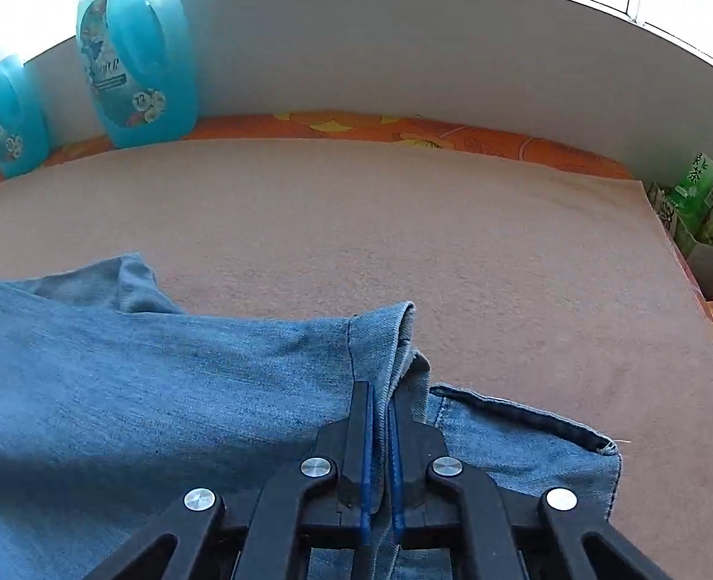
[request] What's the as-the-crow-flies distance from the spot at pixel 452,182 to the beige cloth at 403,233 (millimetres)?
[reply] 88 millimeters
[request] depth from camera for the beige cloth at 403,233
In millimetres, please.
[reply] 265 millimeters
[request] Who is nearer to the camera, the spot at pixel 219,501 or the spot at pixel 262,311?
[reply] the spot at pixel 219,501
[request] Is the spot at pixel 268,264 less than 100 millimeters from the camera?
[reply] no
[request] Tell me how far into the scene the spot at pixel 200,179 sits, measured from the camera. In millimetres, please.
[reply] 320 millimeters
